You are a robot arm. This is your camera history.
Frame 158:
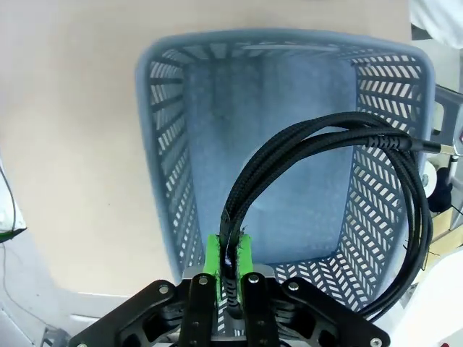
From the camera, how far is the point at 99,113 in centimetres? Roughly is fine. 28 cm
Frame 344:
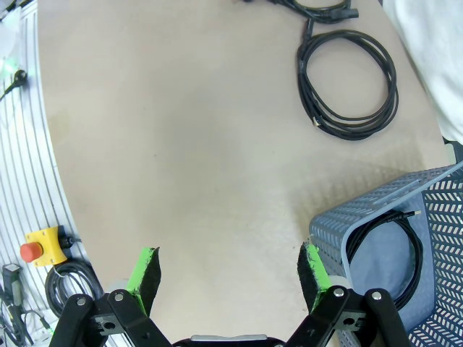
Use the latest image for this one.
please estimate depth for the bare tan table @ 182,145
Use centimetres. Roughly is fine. 33 cm
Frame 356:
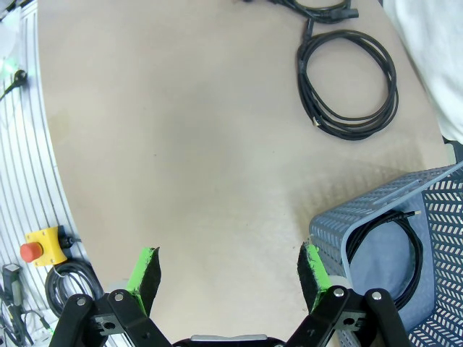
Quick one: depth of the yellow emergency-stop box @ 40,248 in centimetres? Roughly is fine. 40 cm
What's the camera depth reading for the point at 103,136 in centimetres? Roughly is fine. 33 cm
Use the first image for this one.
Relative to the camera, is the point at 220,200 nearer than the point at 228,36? no
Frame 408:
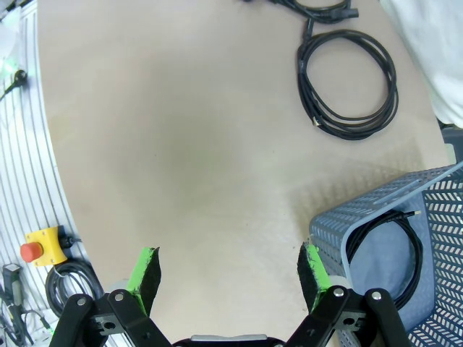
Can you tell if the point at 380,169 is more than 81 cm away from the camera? no
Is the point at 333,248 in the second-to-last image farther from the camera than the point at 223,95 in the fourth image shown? no
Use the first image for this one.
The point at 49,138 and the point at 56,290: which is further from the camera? the point at 56,290
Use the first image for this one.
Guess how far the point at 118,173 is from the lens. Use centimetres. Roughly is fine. 31 cm
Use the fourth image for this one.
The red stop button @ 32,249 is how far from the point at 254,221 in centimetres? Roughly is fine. 41 cm
